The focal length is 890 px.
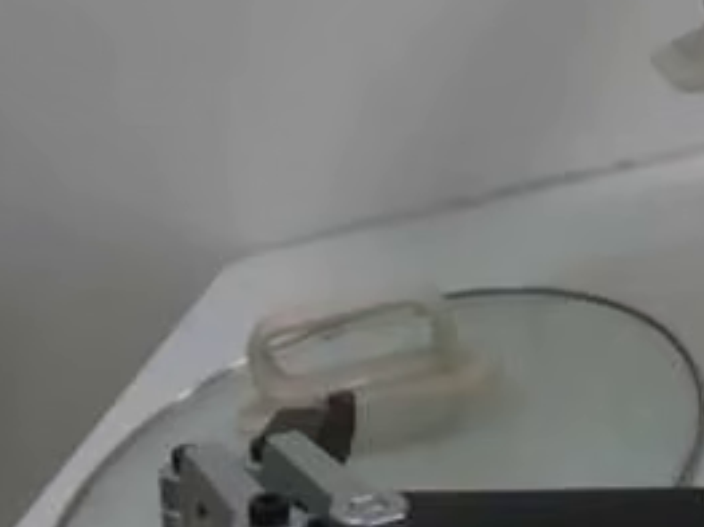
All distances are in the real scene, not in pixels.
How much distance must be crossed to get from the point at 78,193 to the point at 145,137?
0.07m

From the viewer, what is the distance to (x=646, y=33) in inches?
24.90

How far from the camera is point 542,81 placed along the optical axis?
657 millimetres

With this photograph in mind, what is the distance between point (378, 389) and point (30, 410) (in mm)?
534

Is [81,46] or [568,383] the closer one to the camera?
[568,383]

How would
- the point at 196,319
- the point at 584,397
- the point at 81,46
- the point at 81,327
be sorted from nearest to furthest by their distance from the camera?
the point at 584,397
the point at 196,319
the point at 81,46
the point at 81,327

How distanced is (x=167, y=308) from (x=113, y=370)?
78 millimetres

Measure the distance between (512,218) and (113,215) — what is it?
325mm

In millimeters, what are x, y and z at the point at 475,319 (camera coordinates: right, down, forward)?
(68, 30, 477)

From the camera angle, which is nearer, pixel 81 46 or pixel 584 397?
pixel 584 397

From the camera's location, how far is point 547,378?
15.63 inches

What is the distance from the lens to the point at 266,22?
671 mm

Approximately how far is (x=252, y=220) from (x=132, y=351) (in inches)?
6.35

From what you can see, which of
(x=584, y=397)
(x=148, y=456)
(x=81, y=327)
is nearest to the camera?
(x=584, y=397)

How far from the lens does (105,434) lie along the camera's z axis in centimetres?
48.4

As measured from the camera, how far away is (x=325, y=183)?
0.71 metres

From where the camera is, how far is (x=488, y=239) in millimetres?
606

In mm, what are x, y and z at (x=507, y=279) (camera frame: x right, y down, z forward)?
(95, 10, 528)

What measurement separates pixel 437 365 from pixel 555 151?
0.35 meters

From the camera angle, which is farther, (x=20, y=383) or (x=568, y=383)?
(x=20, y=383)

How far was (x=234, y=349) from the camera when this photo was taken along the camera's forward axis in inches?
21.52

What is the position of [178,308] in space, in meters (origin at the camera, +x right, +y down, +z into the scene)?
(-0.141, 0.037, 0.769)

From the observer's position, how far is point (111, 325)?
782 mm
